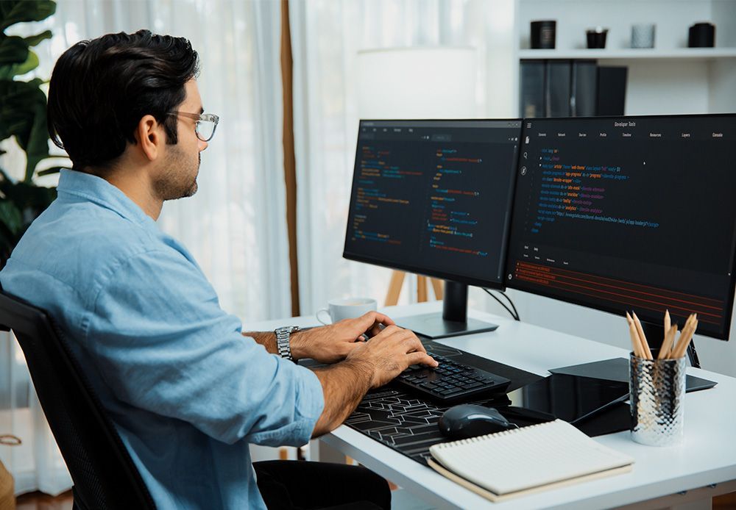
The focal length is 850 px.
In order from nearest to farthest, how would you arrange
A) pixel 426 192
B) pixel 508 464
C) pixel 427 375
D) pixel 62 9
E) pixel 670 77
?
pixel 508 464, pixel 427 375, pixel 426 192, pixel 62 9, pixel 670 77

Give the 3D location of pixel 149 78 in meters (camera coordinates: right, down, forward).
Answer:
(-0.32, -0.25, 1.23)

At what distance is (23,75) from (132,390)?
2028 mm

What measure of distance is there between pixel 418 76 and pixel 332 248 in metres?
0.83

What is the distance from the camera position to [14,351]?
2.85 metres

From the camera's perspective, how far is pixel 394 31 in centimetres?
324

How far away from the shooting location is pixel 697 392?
1.45 metres

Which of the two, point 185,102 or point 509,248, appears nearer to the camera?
point 185,102

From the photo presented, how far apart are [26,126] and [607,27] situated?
2155 mm

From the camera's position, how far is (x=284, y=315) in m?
3.23

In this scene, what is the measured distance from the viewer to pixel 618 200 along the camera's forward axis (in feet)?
4.89

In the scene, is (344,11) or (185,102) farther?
(344,11)

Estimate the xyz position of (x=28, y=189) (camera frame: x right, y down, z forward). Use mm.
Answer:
(-1075, -206, 2697)

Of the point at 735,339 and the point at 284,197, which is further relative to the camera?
the point at 284,197

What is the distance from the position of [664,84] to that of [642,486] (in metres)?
2.63

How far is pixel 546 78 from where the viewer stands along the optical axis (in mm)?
3084

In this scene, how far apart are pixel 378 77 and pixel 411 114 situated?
164 millimetres

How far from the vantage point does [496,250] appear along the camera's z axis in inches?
68.8

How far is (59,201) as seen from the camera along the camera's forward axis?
1.25m

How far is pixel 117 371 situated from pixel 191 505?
0.24 metres

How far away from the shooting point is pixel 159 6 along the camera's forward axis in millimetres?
2918

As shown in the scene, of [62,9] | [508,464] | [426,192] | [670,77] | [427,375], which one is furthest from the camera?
[670,77]

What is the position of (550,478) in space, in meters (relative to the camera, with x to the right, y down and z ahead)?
(0.23, 0.28, 1.07)
